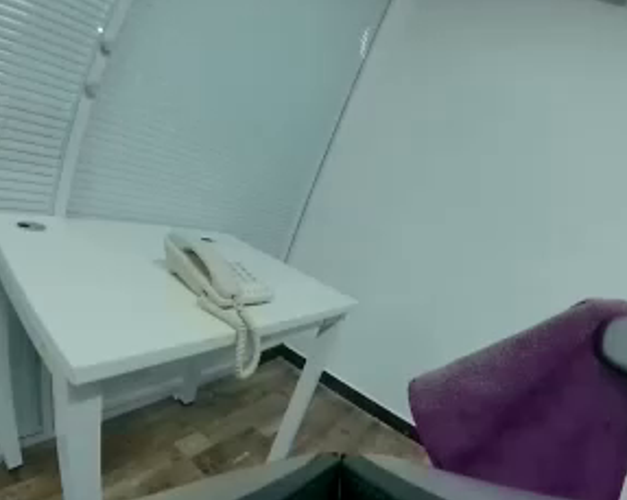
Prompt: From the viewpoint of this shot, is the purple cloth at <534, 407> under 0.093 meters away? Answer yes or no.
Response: no

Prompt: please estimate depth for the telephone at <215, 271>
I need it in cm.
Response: 60.9 centimeters

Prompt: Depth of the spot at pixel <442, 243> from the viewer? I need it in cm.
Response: 140.4 centimeters

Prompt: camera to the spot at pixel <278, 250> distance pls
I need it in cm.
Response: 160.6 centimeters

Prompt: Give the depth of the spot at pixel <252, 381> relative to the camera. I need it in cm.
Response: 163.6 centimeters

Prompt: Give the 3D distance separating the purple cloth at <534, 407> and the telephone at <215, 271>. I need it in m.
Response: 0.560 meters

